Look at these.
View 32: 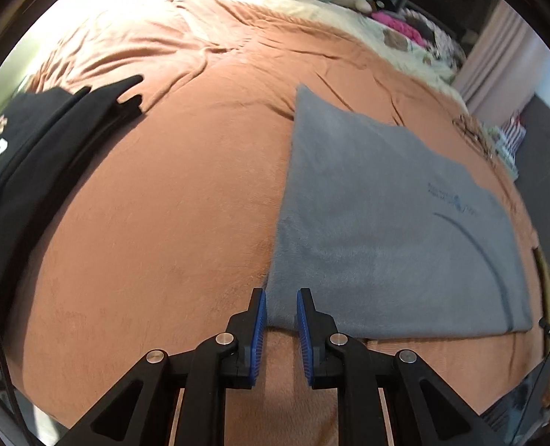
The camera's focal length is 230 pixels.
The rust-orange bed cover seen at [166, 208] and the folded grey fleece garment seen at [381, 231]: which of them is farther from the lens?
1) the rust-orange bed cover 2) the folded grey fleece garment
2)
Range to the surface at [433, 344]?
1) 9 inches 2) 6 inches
2)
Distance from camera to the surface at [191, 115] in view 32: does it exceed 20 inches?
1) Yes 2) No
2)
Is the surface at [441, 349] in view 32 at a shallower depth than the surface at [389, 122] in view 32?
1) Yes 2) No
1)
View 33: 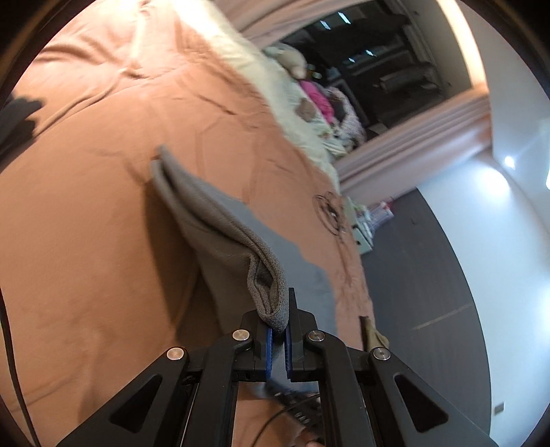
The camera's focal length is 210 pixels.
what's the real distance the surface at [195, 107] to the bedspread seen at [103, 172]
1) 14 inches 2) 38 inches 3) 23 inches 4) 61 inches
1)
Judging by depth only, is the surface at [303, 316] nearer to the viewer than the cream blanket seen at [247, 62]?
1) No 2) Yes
2)
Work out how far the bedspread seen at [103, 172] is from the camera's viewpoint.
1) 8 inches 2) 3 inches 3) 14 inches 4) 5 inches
1)
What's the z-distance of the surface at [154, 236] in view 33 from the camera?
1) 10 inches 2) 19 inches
1)
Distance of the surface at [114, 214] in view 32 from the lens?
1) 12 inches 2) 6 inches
2)
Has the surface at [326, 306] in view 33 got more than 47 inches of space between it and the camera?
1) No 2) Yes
1)
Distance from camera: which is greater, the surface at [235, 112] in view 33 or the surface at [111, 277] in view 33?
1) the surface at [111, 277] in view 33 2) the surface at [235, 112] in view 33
2)
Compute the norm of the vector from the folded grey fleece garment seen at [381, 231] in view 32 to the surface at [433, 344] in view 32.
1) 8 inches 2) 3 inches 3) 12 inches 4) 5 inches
4)
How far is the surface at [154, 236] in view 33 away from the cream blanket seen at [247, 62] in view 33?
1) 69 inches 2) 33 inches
2)
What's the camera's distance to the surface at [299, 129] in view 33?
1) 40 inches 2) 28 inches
1)
